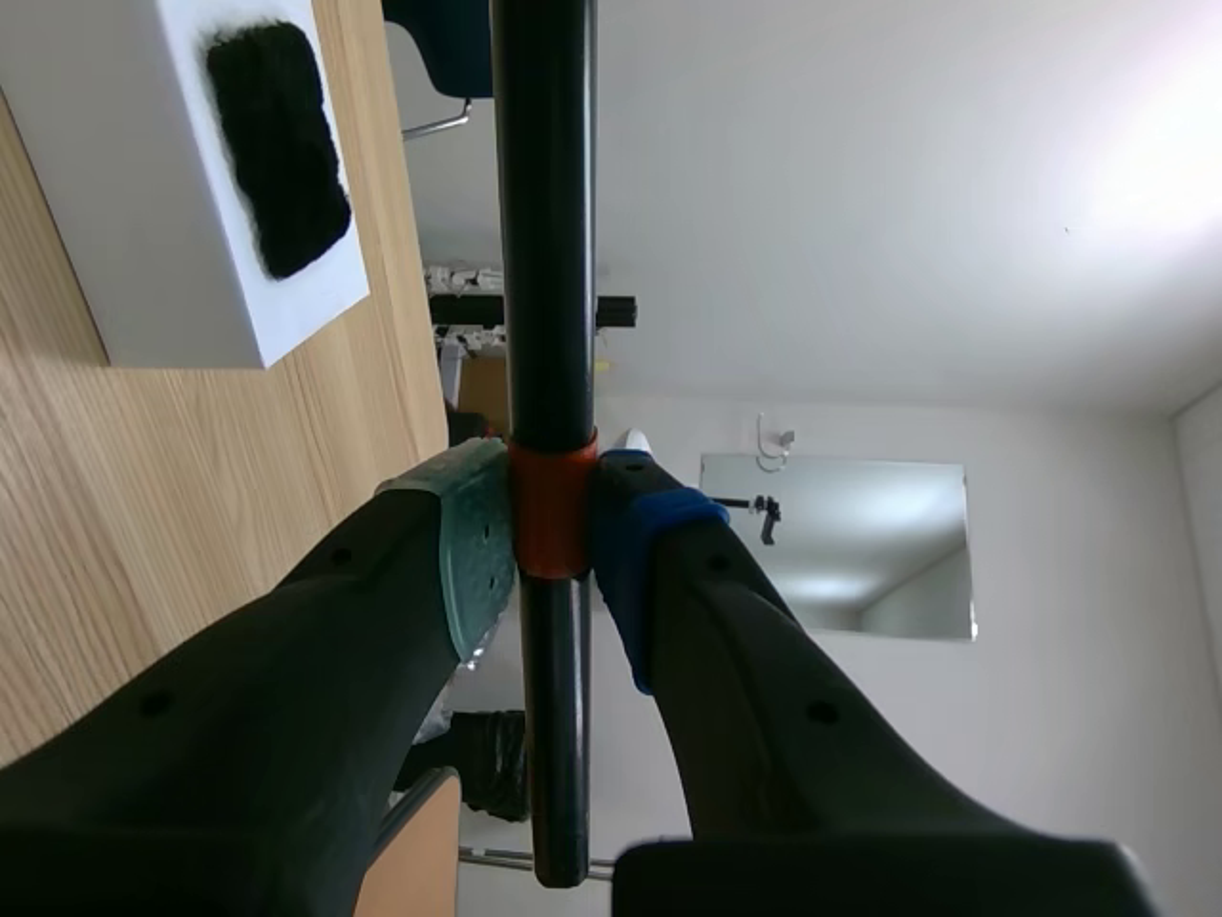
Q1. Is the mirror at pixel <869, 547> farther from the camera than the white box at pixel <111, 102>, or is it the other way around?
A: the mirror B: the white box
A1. A

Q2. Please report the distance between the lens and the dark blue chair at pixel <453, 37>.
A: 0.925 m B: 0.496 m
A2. A

